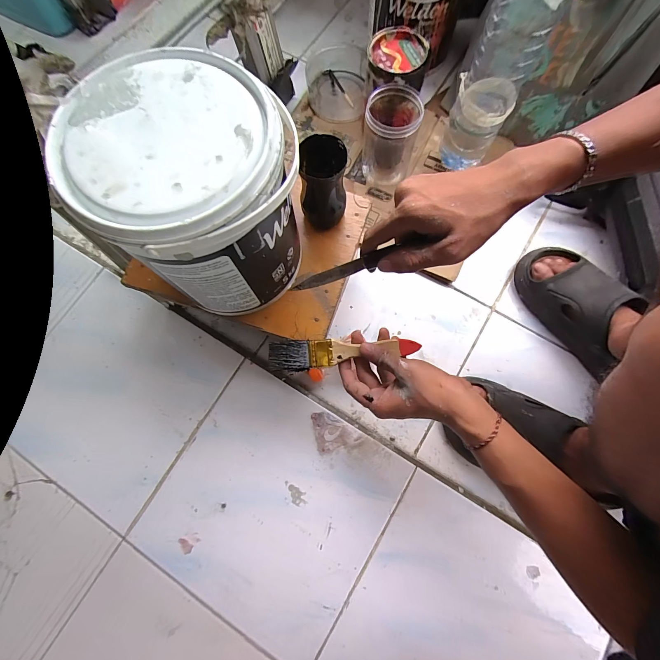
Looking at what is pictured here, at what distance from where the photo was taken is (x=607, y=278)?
475 mm

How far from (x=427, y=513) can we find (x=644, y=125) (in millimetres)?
462

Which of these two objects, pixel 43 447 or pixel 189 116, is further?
pixel 43 447

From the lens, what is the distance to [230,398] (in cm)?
47.2

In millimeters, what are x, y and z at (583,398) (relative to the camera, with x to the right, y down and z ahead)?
(384, 104, 469)

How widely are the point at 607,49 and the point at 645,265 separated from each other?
306 millimetres

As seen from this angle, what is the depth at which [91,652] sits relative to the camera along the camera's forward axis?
0.392 meters

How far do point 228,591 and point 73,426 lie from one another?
0.327 metres

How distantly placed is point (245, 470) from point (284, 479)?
58 millimetres

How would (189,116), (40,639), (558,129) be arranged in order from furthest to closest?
(558,129) > (40,639) > (189,116)

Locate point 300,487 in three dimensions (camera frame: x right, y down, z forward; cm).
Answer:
(-4.3, 22.4, 44.0)

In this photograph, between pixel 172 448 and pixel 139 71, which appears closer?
pixel 139 71

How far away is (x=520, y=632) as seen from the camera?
397 millimetres

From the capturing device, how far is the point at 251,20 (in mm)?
485

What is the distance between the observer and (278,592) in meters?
0.410

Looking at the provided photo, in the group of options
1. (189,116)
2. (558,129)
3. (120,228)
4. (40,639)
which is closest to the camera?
(120,228)

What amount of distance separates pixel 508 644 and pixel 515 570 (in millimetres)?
87

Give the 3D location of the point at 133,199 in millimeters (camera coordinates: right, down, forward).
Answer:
(-139, -92, 219)

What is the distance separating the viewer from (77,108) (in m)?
0.239

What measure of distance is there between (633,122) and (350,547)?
0.528m

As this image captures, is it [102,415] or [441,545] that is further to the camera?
[102,415]

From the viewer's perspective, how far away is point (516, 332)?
1.709 feet

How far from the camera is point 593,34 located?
0.415 m
